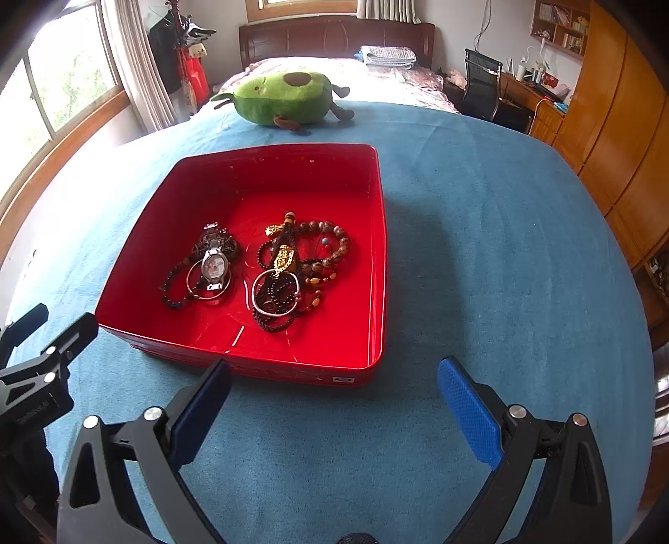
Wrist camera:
Give me the depth of point (x=261, y=81). [cm] Digits only.
Answer:
33.1
Give an estimate of the distance between point (x=506, y=221) and point (x=274, y=132). [cm] Digits only.
Answer:
40.0
Can you tell how far point (x=467, y=164) is from the camera? [cm] Digits only.
Answer:
33.7
Compare the depth of point (x=516, y=379) and point (x=453, y=81); which is closer to the camera?
Answer:
point (x=516, y=379)
Is it point (x=506, y=221) or point (x=274, y=132) that's farther from the camera?
Answer:
point (x=274, y=132)
Tell me the distance from the camera to point (x=338, y=75). [cm] Digits only.
Answer:
147.9
Using depth, how far is point (x=516, y=379) from point (x=338, y=75)? [cm] Digits only.
Answer:
214.0
